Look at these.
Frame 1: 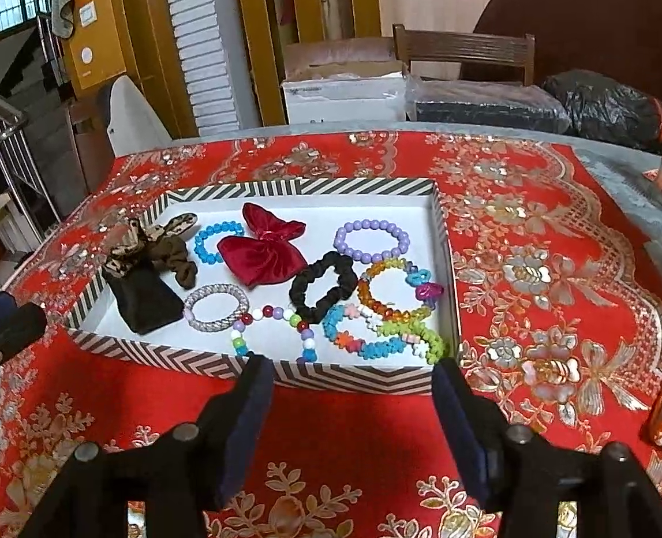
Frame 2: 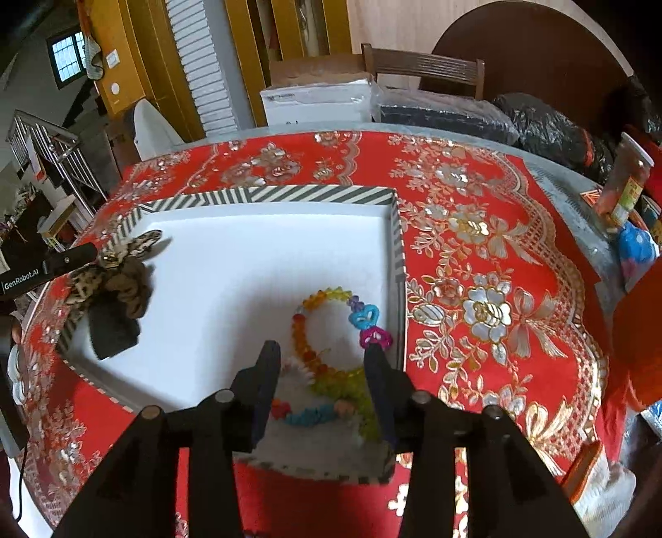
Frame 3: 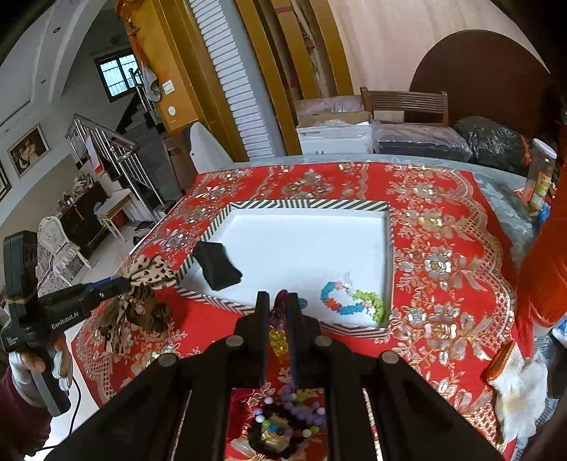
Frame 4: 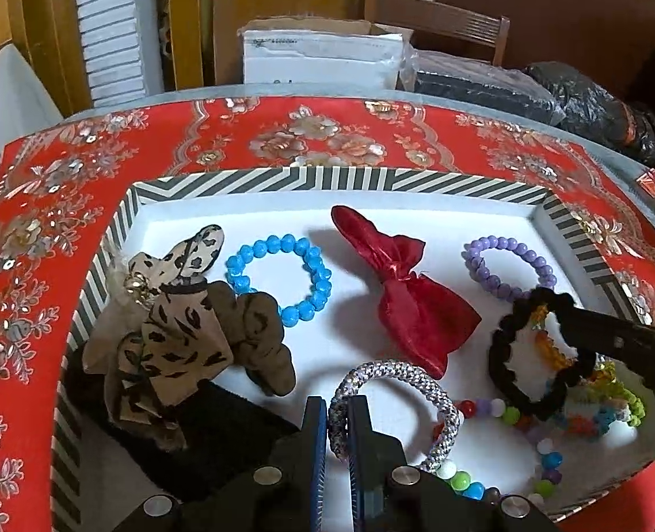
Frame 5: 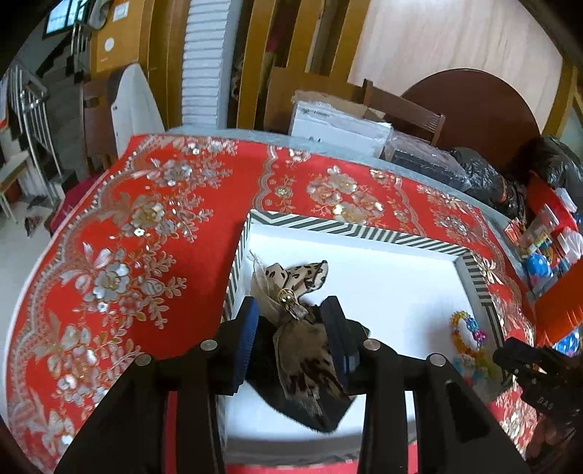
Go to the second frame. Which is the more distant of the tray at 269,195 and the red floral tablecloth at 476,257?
The tray sits farther back.
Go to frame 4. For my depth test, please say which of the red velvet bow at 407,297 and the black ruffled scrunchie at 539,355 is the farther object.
That would be the black ruffled scrunchie.
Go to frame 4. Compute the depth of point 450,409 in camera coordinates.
138 millimeters, roughly.
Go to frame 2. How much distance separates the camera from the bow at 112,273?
The camera is 186 millimeters from the bow at 112,273.
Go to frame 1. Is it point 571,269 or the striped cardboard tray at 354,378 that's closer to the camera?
The striped cardboard tray at 354,378.
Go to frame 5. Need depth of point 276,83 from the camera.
It's about 702 millimeters away.
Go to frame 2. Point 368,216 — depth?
It's roughly 242 millimeters from the lens.
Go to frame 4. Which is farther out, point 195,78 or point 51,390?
Point 195,78 is the farther one.
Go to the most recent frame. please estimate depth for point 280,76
Estimated at 683 millimeters.
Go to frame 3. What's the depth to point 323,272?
About 309 millimeters from the camera.
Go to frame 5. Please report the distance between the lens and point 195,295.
Around 195 millimeters.
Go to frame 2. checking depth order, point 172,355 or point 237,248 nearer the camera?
Pretty sure it's point 172,355.
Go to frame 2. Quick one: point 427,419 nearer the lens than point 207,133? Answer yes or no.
yes
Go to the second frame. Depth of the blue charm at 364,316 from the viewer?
Estimated at 178 millimeters.
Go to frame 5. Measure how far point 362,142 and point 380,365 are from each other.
I get 580 millimeters.
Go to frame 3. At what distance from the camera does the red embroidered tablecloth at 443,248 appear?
I'd say 266 millimeters.
